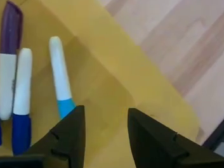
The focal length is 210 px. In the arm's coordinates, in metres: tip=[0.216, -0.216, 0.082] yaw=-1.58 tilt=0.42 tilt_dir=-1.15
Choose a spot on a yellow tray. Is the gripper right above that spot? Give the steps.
Yellow tray: pixel (95, 78)
Going straight down, the gripper lands at: (72, 90)
Gap right in the image: about 0.023 m
Gap up in the image: about 0.007 m
Image right, in the arm's axes = (cos(yaw), sin(yaw)) = (cos(-1.58), sin(-1.58)) = (-0.009, -1.000)
Image up, in the arm's axes = (-sin(yaw), cos(yaw)) = (1.000, -0.009)
Move = gap right * image right + gap up * image up = 0.023 * (-0.009, -1.000) + 0.007 * (1.000, -0.009) = (0.007, -0.023) m
Target = tip + move = (0.216, -0.216) + (0.007, -0.023) = (0.223, -0.239) m
Length of the move = sqrt(0.007^2 + (-0.023)^2) = 0.024 m
Lined up (within 0.02 m)? 0.024 >= 0.02, so no
